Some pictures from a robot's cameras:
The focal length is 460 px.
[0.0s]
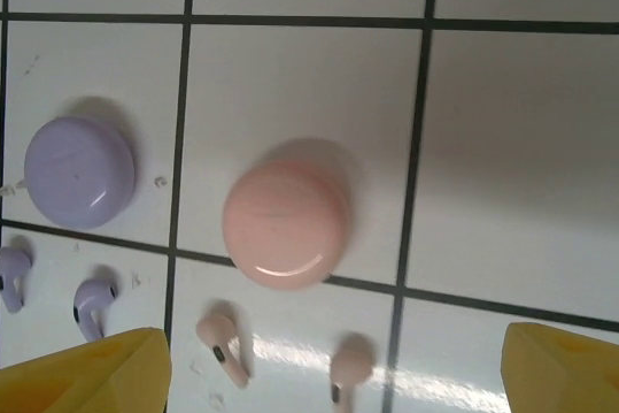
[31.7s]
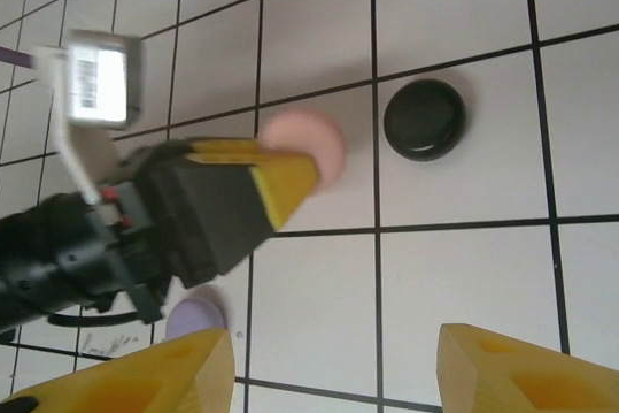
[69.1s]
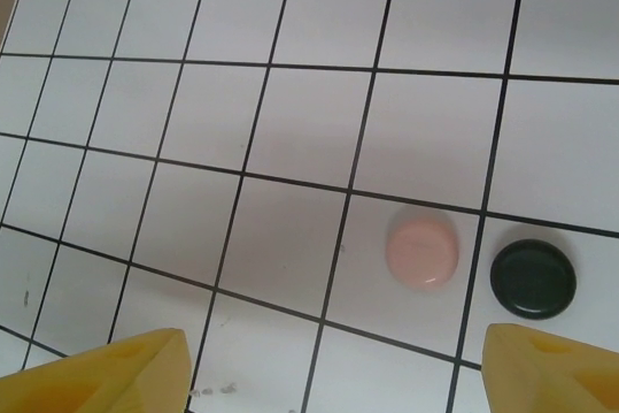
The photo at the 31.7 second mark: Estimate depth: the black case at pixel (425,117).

Approximately 26.2 cm.

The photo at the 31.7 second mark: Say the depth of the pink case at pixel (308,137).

Somewhere near 23.8 cm.

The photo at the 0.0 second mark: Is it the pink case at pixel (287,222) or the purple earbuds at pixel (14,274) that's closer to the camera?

It's the pink case.

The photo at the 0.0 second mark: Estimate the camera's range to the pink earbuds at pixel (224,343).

I'd estimate 18.7 cm.

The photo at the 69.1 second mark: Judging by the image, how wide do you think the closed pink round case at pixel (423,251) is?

Roughly 4.7 cm.

